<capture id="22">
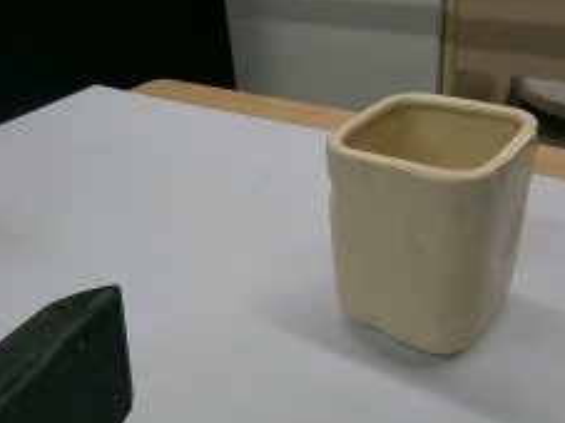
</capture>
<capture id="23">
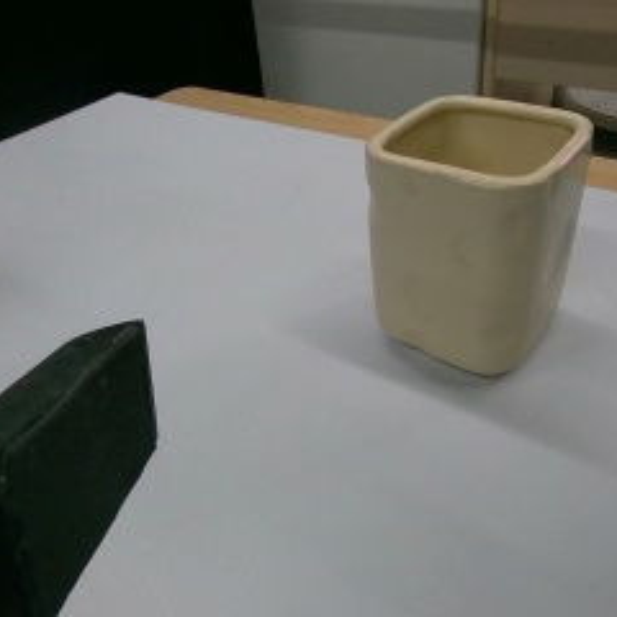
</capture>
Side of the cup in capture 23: right.
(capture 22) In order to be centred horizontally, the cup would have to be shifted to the left.
